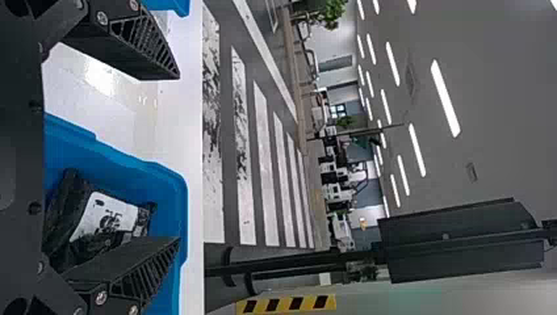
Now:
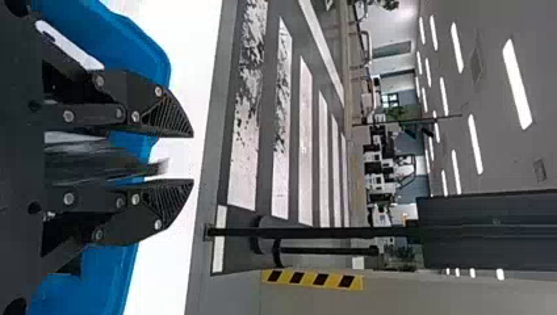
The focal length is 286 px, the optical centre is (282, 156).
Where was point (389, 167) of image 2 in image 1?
[344, 175]
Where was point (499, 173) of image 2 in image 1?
[440, 176]
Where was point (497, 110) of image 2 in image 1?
[432, 120]
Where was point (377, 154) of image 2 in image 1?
[332, 164]
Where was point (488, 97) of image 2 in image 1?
[423, 108]
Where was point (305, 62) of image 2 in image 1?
[258, 85]
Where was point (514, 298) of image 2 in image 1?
[464, 295]
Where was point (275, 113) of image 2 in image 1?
[235, 141]
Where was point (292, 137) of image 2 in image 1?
[252, 162]
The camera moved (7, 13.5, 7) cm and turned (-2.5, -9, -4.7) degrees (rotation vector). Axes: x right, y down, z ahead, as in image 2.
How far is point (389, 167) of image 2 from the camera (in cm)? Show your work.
Match in image 1: (344, 175)
Lens distortion: small
With the camera's turn undone = (344, 175) rotated by (2.5, 9, 4.7) degrees = (391, 170)
Disparity in y = 170 - 167 = 3 px, too small to triangulate
Depth ~ 994.8 cm
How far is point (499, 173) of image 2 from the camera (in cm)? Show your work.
Match in image 1: (440, 176)
Lens distortion: small
With the camera's turn undone = (440, 176) rotated by (2.5, 9, 4.7) degrees = (502, 181)
Disparity in y = 181 - 173 = 8 px, too small to triangulate
Depth ~ 480.5 cm
